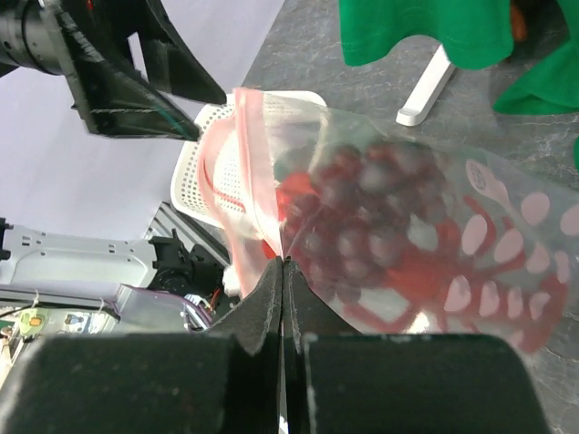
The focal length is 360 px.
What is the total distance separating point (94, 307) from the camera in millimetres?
864

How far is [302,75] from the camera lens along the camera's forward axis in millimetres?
695

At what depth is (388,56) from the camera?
574 millimetres

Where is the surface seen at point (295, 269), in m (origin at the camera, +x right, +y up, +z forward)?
(0.002, -0.019, 0.129)

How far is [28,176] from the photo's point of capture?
26.98 inches

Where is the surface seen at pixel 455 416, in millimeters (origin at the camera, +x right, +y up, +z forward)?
(14, -17, 30)

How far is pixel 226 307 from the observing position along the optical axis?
2.095ft

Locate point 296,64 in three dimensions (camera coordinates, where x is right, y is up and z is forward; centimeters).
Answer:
(1.5, 30.8, 71.7)

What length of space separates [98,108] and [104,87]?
17 mm

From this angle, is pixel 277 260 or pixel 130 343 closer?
pixel 130 343

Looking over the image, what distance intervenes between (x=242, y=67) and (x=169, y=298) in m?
0.55

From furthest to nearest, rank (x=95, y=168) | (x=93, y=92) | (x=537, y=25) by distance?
(x=95, y=168) > (x=537, y=25) > (x=93, y=92)

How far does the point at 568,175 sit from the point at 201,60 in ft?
2.42

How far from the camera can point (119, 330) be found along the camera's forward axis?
0.86m

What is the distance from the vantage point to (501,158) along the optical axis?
1.372ft

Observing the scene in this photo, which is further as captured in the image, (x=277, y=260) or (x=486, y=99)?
(x=486, y=99)

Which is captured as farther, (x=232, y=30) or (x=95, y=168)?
(x=232, y=30)

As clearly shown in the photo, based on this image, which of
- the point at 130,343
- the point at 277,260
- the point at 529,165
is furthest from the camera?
the point at 529,165

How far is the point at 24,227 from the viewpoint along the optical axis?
0.46 m

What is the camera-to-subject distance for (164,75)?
31.6 cm

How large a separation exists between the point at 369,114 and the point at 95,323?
2.708 feet

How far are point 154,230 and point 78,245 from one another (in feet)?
1.30

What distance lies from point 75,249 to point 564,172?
0.60 meters
